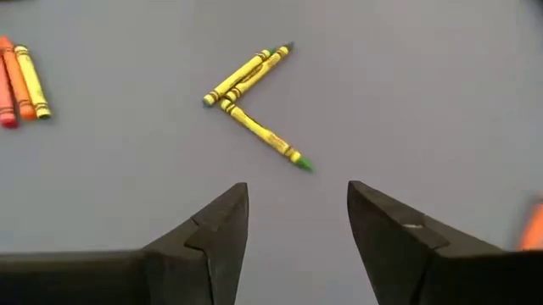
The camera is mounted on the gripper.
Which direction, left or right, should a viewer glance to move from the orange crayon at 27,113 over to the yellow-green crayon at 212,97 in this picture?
right
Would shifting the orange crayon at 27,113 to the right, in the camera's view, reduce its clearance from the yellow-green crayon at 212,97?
yes
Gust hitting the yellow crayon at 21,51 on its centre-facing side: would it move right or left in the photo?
left
